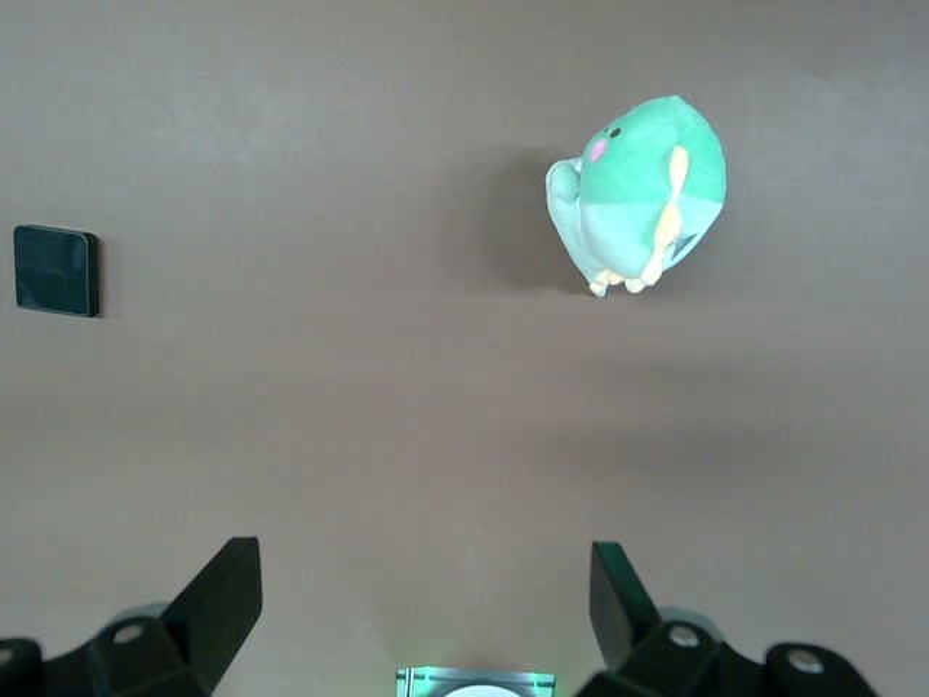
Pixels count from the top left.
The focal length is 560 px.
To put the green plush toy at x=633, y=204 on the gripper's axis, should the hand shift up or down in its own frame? up
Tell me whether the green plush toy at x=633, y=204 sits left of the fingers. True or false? false
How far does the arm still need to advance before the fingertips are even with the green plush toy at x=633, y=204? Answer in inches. about 9.4 in
